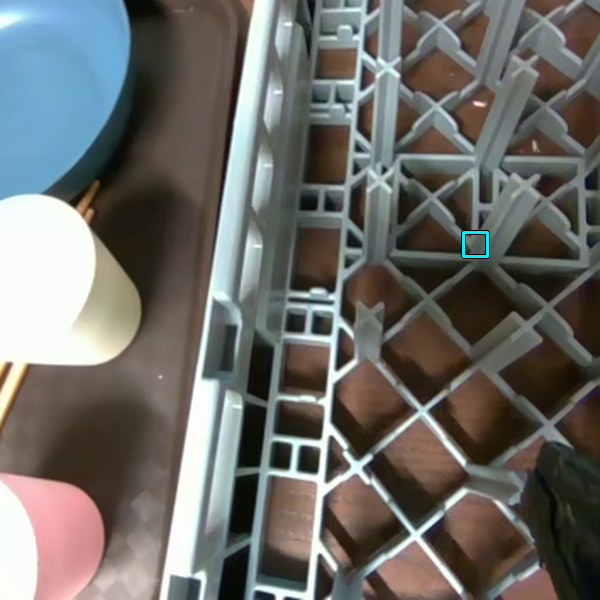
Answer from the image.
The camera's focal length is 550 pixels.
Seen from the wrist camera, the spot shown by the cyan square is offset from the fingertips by 108 mm right.
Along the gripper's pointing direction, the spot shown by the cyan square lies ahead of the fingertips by 177 mm.
